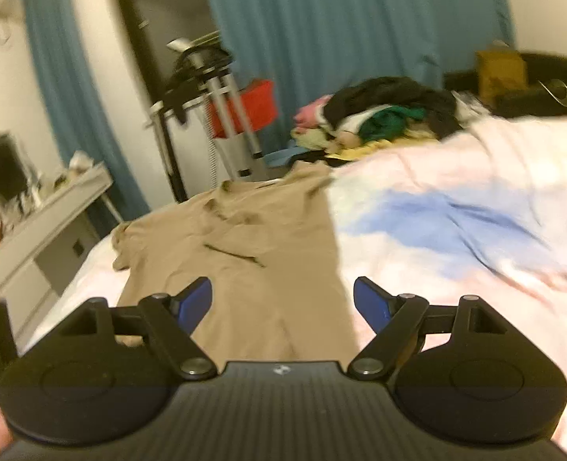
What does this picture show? It shows a robotic gripper facing a tan garment laid out on a bed, with a heap of clothes in the background.
Quick one: depth of the spot at [508, 222], in millimeters? Return JSON. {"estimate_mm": 330}
The bedspread at [456, 219] — depth, in millimeters? Return JSON. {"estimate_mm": 385}
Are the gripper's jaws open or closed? Open
Camera distance of the spot at [88, 31], in millimeters? Return JSON. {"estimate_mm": 1217}
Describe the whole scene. A black gripper with blue pads on its jaws is held over a bed in a bedroom. A tan garment lies on the pale, tie-dye-like bed cover, and a pile of mixed clothes sits farther back. Blue curtains hang behind the bed, and a white piece of furniture stands to the left.
